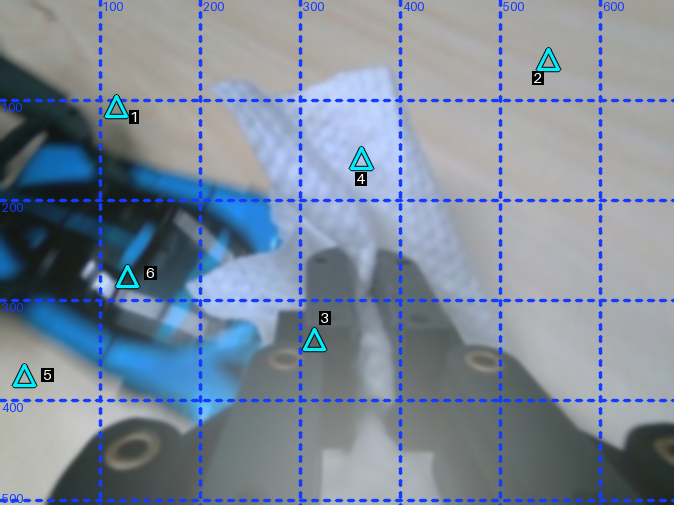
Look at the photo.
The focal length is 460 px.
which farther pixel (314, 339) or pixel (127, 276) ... Pixel (127, 276).
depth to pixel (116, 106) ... 209 mm.
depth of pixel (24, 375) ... 145 mm.
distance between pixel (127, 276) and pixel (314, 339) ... 75 mm.
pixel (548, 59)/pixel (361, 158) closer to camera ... Pixel (361, 158).
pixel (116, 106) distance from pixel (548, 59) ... 184 mm.
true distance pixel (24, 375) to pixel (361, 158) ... 130 mm.
